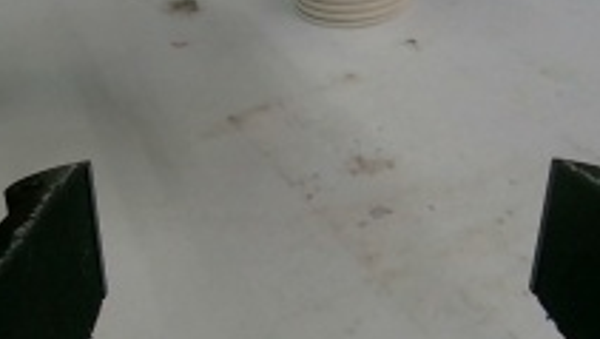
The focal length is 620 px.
Q1. How much distance separates the camera from pixel column 55, row 192? Answer in cm.
A1. 9.5

Q2. Taking 40cm as the threshold, is pixel column 393, row 260 beyond it from the camera?
A2. Nope

Q3. Which is closer to where the photo was taken from, pixel column 81, row 21 or pixel column 459, row 103?
A3. pixel column 459, row 103

Q4. Between pixel column 55, row 192 and pixel column 393, row 260, what's the distance? Answer in cm.
A4. 15.7

